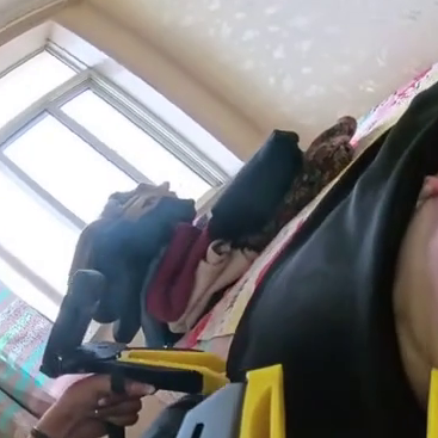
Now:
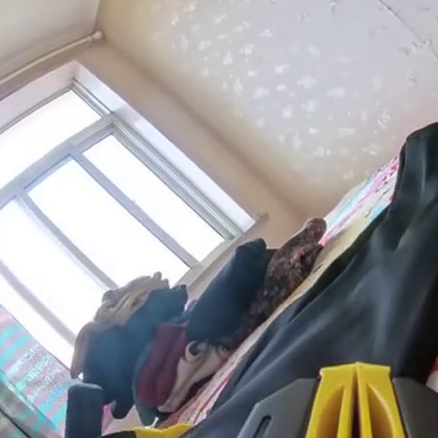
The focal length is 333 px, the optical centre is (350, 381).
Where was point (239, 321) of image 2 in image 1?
[272, 213]
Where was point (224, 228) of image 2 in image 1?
[210, 173]
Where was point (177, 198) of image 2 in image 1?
[160, 148]
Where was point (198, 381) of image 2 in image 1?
[220, 289]
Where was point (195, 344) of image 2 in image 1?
[218, 243]
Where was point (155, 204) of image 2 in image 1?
[137, 154]
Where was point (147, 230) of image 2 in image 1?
[130, 180]
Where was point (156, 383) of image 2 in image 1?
[170, 293]
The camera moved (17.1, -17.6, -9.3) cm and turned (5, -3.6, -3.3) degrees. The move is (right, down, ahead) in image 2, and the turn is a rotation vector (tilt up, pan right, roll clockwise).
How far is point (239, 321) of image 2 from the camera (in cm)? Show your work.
Match in image 1: (272, 213)
Lens distortion: too large to triangulate
Estimated depth ≈ 82.9 cm
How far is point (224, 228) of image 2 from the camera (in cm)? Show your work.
Match in image 1: (210, 173)
Lens distortion: too large to triangulate
Estimated depth ≈ 225.8 cm
